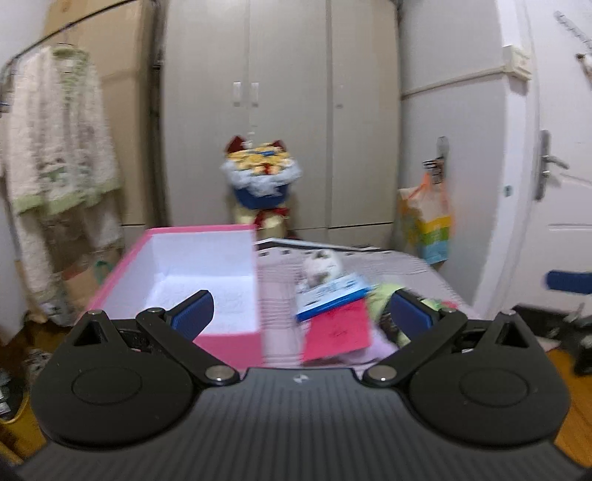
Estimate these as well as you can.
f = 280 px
- Range to point (394, 17)? Measure in centimetres. Just the number.
= 99.3
- Distance from camera: which is greater, point (398, 218) or point (272, 331)?
= point (398, 218)
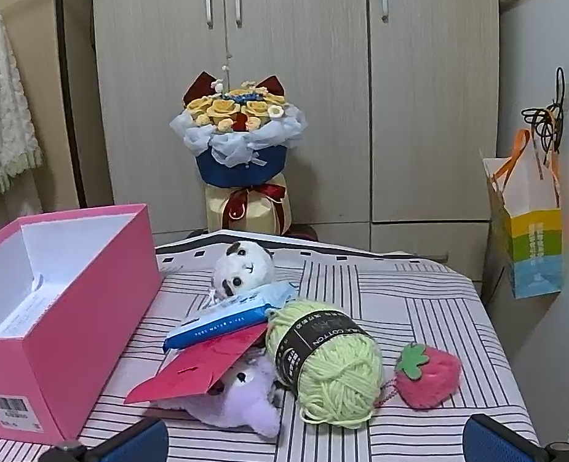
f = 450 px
- Range to point (201, 386)? Measure in centimetres. Just the number.
= 31.3
- Distance from camera: which is greater, point (266, 318) or point (98, 170)?
= point (98, 170)
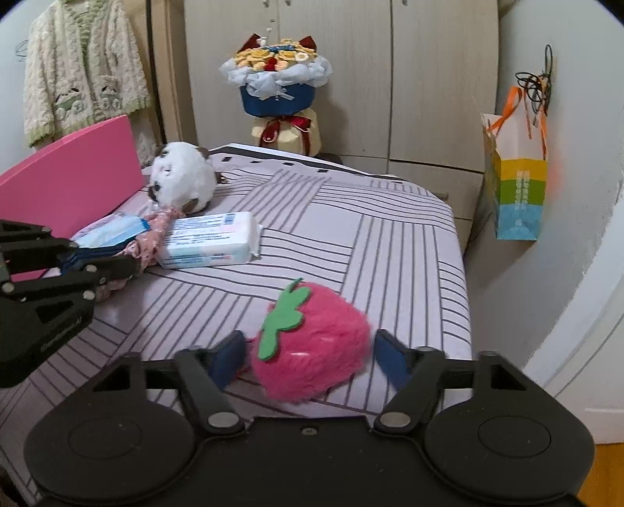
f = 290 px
- Range to point (357, 302)? Measure in centimetres. Just the number.
= 19.0
- Distance from camera: which is greater, point (530, 257) or point (399, 142)?
= point (399, 142)
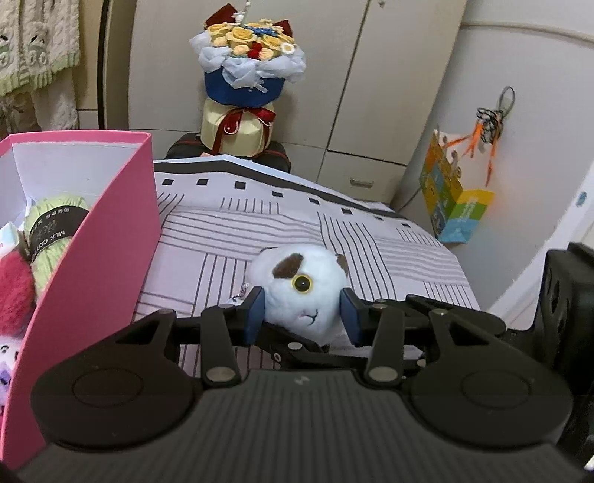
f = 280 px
- Range to point (156, 446)? Measure in centimetres. Just the number.
= 3.4
- Distance from camera: which is greater, point (461, 67) or point (301, 313)?
= point (461, 67)
